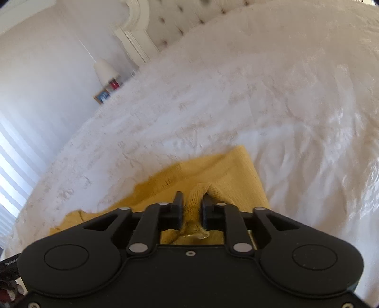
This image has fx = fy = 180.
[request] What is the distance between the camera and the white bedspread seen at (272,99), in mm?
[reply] 229 mm
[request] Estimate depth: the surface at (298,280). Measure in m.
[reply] 0.035 m
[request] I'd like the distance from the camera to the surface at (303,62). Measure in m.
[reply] 0.245 m
